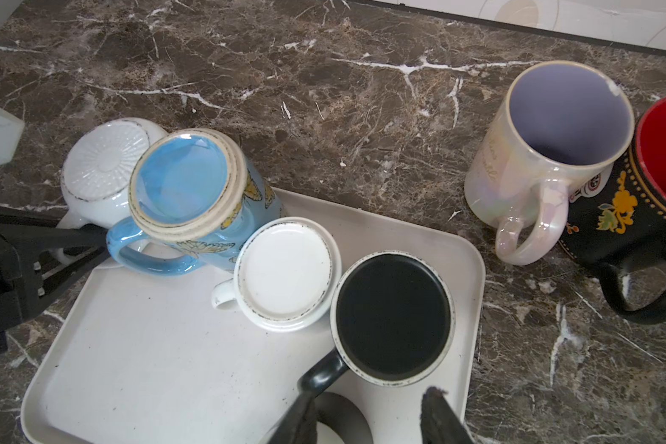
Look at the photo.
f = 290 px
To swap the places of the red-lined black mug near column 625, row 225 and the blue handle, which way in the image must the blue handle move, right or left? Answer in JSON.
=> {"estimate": "right"}
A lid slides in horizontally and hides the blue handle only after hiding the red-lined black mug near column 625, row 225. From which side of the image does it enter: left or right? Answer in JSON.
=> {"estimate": "right"}
